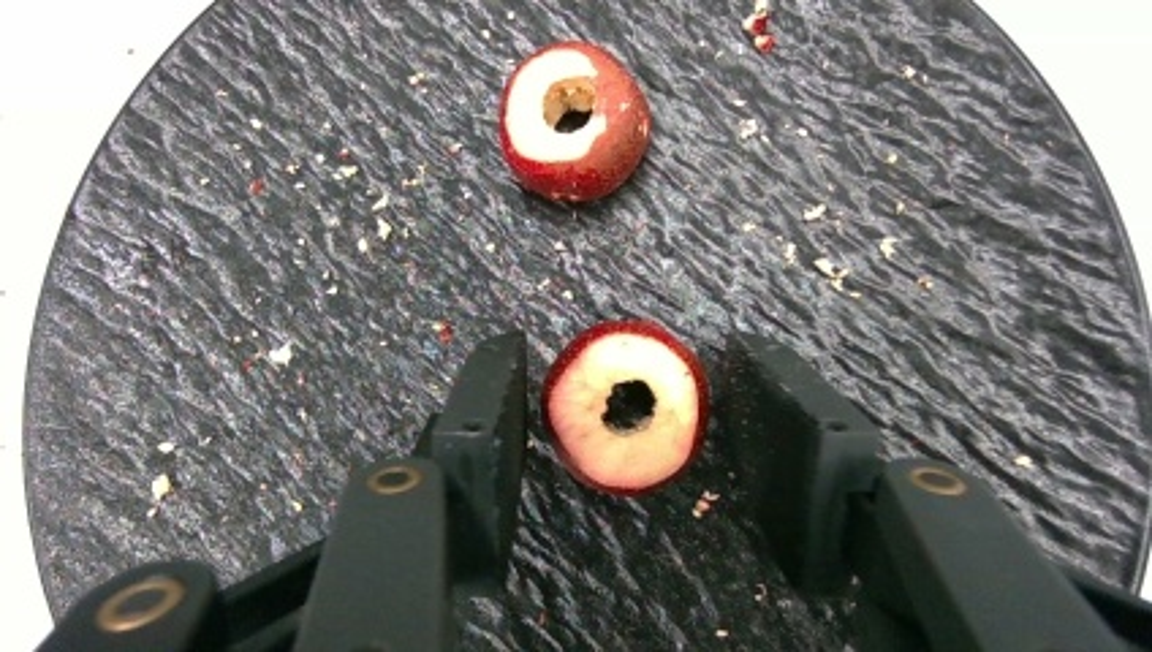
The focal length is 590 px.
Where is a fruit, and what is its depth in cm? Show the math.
Location: (626, 387)
Edge pixels: (626, 321), (626, 493)
Apparent span = 493 - 321 = 172 px
True span ≈ 2.9 cm
Distance = focal length × true span / apparent span = 590 × 2.9 / 172 = 9.9 cm
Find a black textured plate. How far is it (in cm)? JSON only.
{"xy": [311, 112], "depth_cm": 13.0}
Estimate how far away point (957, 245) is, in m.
0.109
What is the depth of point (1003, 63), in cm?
10.7
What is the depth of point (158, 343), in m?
0.126
